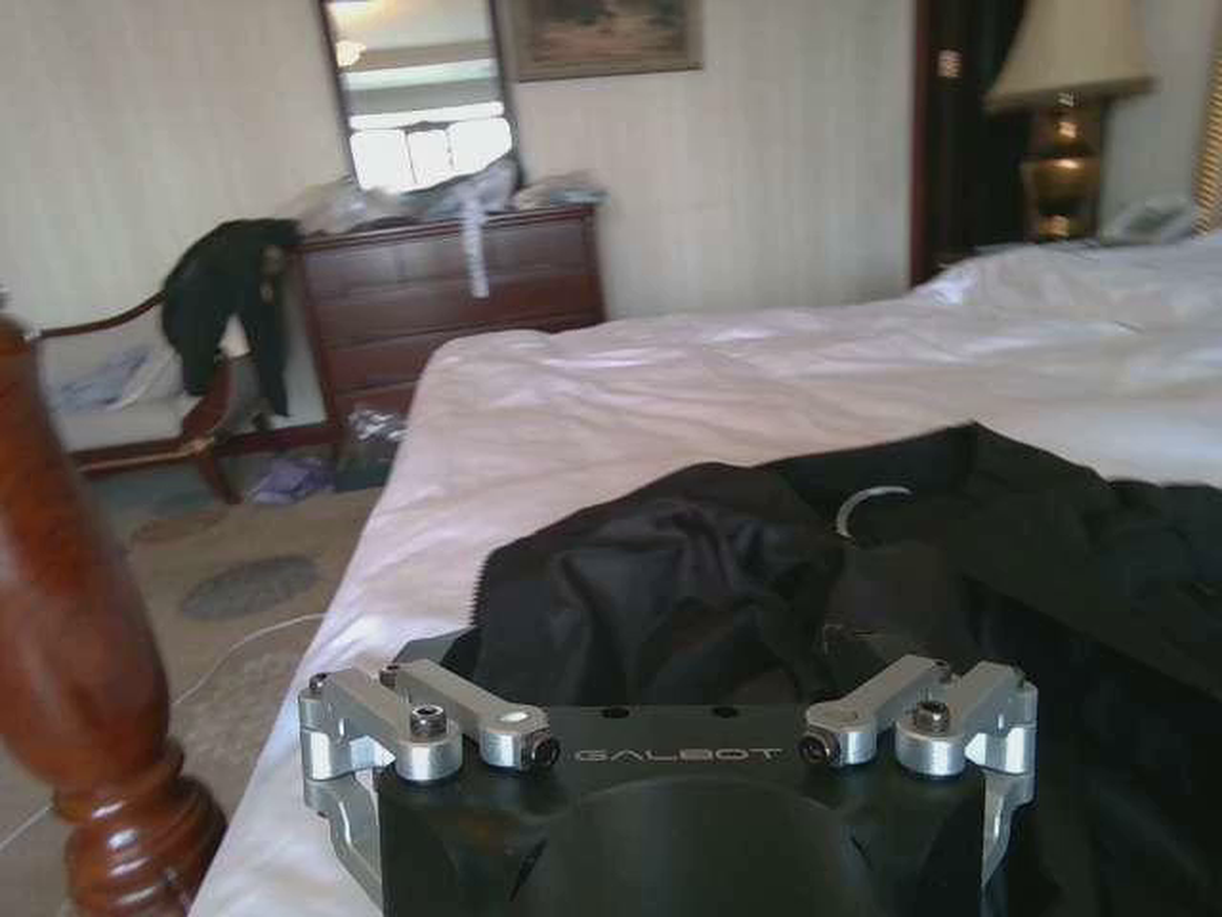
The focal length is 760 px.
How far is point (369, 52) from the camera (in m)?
3.019
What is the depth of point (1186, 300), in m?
1.048
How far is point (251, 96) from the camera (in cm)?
303.3
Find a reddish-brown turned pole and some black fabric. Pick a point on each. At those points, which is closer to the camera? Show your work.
Reddish-brown turned pole: at (83, 677), depth ≈ 46.3 cm
Black fabric: at (226, 276), depth ≈ 246.0 cm
Compare the depths: 46.3 < 246.0
Answer: reddish-brown turned pole
